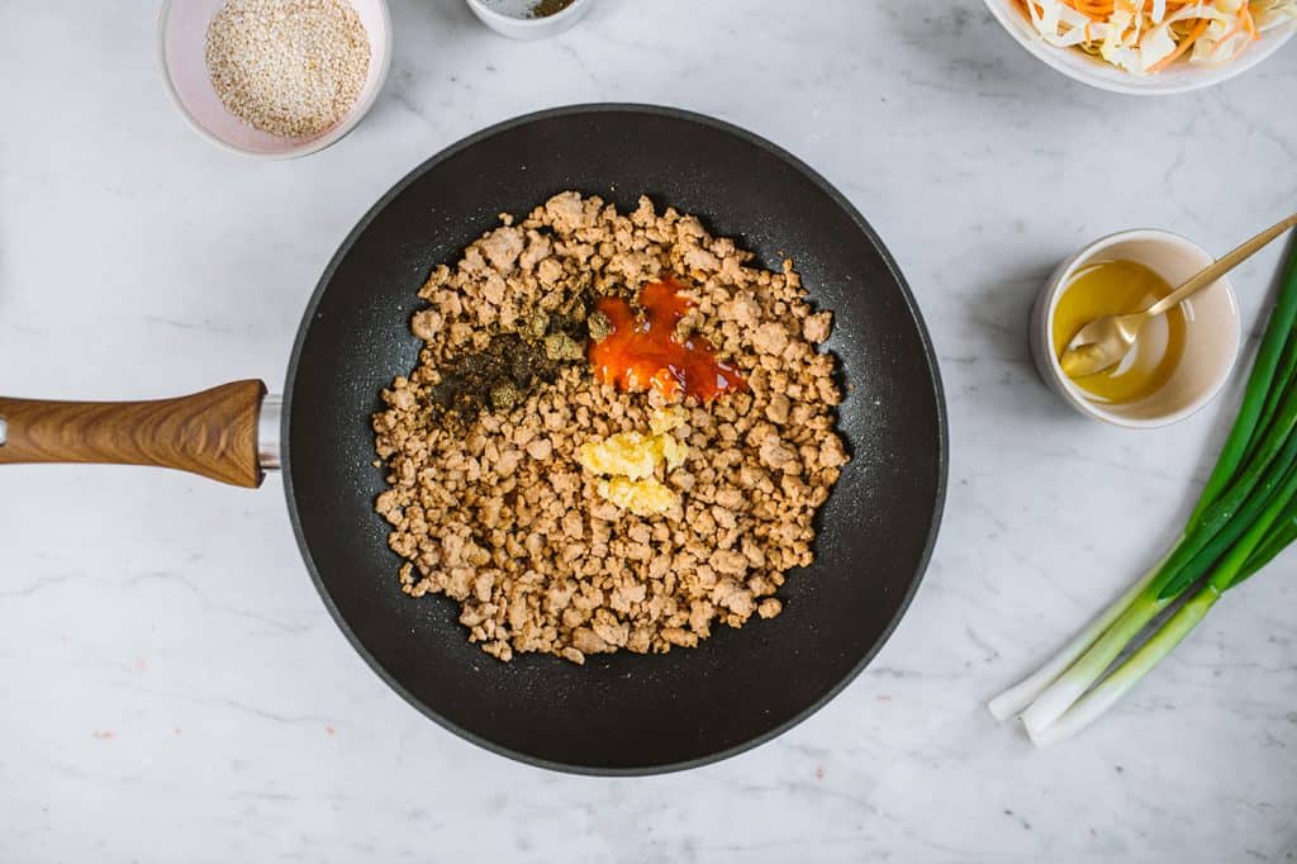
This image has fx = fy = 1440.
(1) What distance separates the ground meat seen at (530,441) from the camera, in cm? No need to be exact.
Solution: Looks like 62cm.
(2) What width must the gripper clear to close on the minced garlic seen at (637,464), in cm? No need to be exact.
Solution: 4cm or so.
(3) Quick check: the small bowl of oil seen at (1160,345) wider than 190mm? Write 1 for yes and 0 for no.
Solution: 0
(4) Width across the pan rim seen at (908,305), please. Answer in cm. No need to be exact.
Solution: It's about 27cm across.
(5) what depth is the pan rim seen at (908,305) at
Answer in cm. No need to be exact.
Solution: It's 59cm away.
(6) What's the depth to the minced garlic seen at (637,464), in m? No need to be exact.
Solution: About 0.62m.
